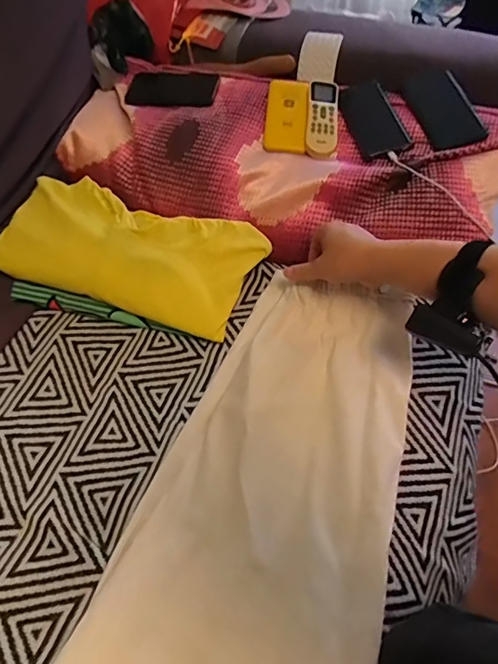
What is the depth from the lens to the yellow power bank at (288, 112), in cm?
75.9
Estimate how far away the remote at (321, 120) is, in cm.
74.9
